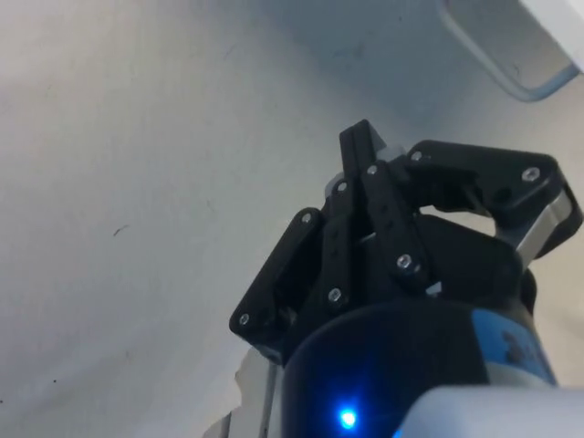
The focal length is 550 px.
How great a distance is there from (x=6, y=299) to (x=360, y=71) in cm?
37.0

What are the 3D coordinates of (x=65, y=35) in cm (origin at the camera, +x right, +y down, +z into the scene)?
(-17.3, -14.7, 42.4)

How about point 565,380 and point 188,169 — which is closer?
point 188,169

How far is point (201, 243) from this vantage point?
1.621 ft

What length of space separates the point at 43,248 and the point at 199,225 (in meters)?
0.137

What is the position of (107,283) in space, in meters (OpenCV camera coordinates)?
(-0.169, 0.049, 0.504)

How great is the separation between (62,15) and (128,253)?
0.648 feet

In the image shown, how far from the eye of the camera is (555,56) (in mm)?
451

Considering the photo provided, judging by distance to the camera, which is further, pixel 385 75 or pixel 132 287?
pixel 132 287

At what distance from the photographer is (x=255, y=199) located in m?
0.482

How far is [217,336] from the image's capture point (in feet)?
1.739

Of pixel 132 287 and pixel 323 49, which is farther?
pixel 132 287

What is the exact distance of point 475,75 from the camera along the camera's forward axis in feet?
1.487

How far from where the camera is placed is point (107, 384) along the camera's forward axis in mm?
543

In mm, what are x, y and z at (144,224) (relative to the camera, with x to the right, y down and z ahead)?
(-130, -3, 485)

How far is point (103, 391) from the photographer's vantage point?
54.5 cm

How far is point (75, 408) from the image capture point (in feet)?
1.808

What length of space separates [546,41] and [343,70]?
163mm

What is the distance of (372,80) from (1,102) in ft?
0.966

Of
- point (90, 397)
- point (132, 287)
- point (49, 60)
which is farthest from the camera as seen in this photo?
point (90, 397)

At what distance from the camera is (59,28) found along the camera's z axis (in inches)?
16.62

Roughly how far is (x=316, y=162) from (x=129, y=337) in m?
0.241

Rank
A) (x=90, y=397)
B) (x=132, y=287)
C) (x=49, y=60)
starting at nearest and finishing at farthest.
(x=49, y=60)
(x=132, y=287)
(x=90, y=397)
